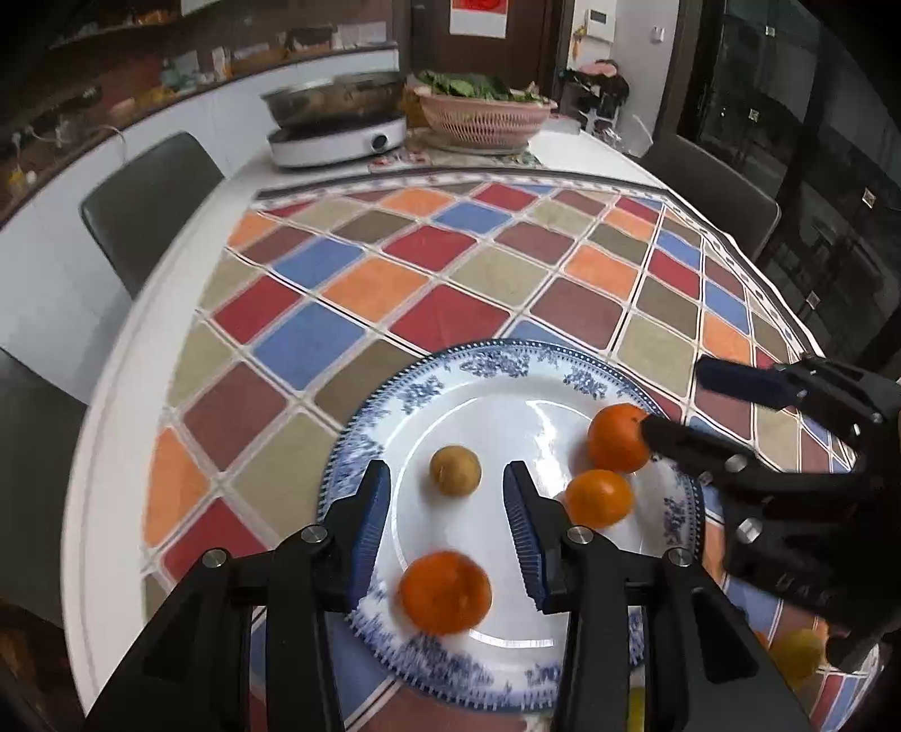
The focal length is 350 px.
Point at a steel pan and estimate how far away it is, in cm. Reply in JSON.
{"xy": [335, 101], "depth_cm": 36.5}
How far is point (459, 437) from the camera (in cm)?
19.4
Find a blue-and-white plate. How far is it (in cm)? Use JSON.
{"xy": [507, 366], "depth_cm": 21.7}
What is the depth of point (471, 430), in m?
0.197
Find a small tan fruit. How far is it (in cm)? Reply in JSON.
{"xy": [455, 470], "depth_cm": 16.4}
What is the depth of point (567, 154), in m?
0.546
